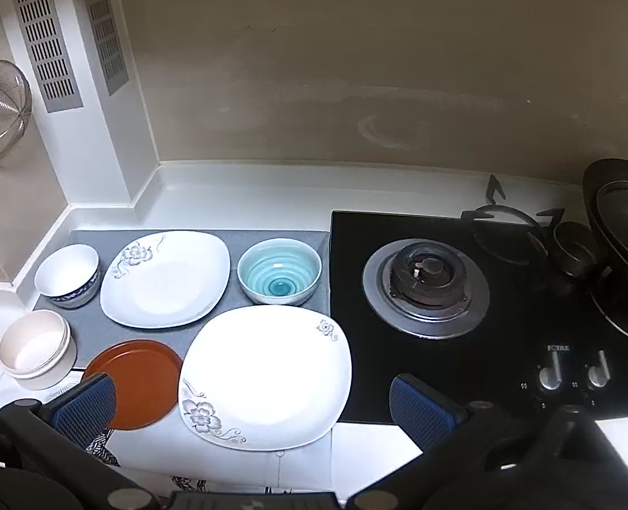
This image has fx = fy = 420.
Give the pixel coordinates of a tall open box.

I don't see a tall open box.

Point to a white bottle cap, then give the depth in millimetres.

There isn't a white bottle cap in this view.

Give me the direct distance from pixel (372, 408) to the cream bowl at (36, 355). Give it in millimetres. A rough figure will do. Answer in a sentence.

The estimated distance from the cream bowl at (36, 355) to pixel (372, 408) is 495 mm.

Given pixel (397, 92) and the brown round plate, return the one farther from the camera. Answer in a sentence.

Looking at pixel (397, 92) and the brown round plate, the one further back is pixel (397, 92).

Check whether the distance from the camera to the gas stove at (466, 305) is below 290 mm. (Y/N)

N

